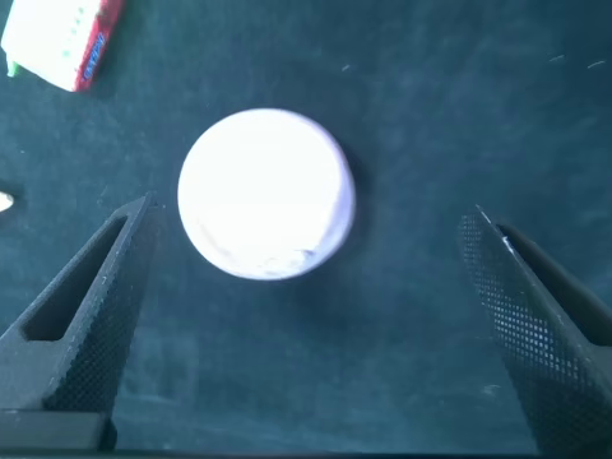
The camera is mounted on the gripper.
Could you check if the spot at (165, 277) is closer to the camera than 40 cm? Yes
Where along the depth axis is the spot at (260, 199), counting from the camera? Tell me briefly. Looks like 14.2 cm.
Can you tell how far the spot at (360, 370) is from the camera? Tell me briefly. Roughly 22.2 cm.
Depth reading at the spot at (223, 231)? Answer in a sentence. I'd estimate 14.6 cm.
What distance is the spot at (88, 416) from the camera at? Tell me briefly. Roughly 6.1 cm from the viewpoint.
What distance separates the spot at (281, 321) from the camera? Tell me briefly. 21.3 cm.
Say the depth of the spot at (208, 293). Answer in a sentence. Its depth is about 20.8 cm.
how far is the spot at (208, 293) from the spot at (223, 231) in real life
Tell me briefly. approx 7.3 cm
